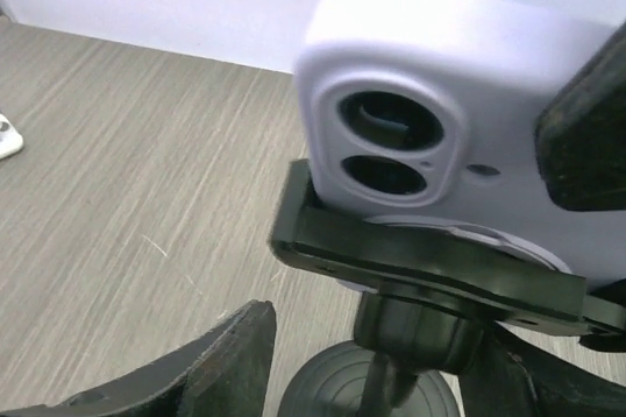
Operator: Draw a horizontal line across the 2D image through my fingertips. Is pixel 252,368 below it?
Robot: Yes.
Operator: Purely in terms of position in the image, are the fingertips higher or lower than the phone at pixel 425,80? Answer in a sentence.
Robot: The fingertips are lower in the image.
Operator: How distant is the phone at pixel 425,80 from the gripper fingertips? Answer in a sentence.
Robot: The fingertips are 10.1 cm from the phone at pixel 425,80.
